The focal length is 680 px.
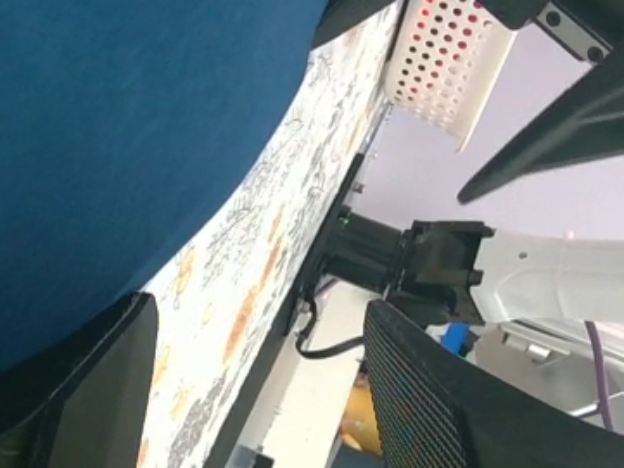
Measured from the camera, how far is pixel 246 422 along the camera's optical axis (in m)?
0.549

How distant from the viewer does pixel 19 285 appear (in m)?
0.096

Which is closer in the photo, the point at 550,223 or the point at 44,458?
the point at 44,458

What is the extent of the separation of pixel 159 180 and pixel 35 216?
4.3 centimetres

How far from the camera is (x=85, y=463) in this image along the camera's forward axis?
3.69 inches

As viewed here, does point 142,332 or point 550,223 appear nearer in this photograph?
point 142,332

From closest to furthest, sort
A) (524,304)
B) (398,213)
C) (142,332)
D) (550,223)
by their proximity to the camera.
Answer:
(142,332) → (524,304) → (550,223) → (398,213)

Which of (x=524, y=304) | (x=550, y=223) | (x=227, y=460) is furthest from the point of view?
(x=550, y=223)

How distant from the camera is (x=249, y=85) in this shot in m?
0.162

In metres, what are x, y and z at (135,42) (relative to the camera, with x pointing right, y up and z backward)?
(-0.026, 0.028, -0.098)

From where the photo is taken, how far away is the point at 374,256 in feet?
2.006

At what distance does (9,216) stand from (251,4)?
7.2 cm

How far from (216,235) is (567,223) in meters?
0.716

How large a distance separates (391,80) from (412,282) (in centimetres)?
17.4

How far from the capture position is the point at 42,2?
0.241ft

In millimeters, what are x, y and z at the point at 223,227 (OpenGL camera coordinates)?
(-29, 2, -221)

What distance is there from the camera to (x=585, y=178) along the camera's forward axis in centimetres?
80.9

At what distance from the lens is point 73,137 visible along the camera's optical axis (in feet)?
0.307

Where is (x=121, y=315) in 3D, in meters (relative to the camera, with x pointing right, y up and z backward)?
(-0.036, -0.015, -0.125)

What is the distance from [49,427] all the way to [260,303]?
29.5 centimetres

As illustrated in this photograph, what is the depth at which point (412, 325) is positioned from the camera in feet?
0.407
